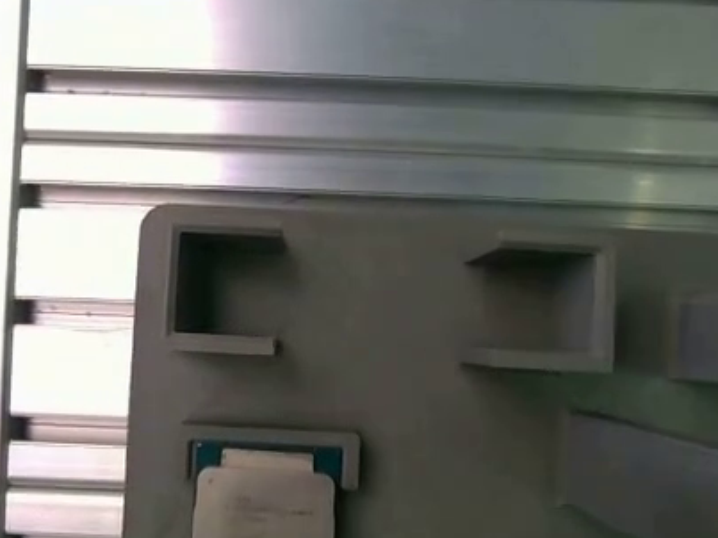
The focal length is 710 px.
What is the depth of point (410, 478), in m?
0.232
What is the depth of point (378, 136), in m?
0.243
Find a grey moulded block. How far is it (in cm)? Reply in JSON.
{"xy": [546, 285], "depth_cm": 22.9}
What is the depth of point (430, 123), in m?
0.243
